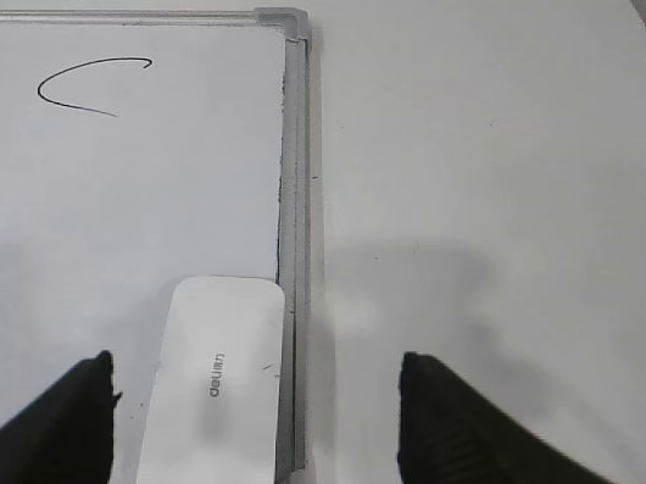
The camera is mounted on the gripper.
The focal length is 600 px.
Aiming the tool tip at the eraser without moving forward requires 1.7 cm to the left and 10.4 cm down.
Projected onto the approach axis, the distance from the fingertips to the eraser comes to 13.6 cm.
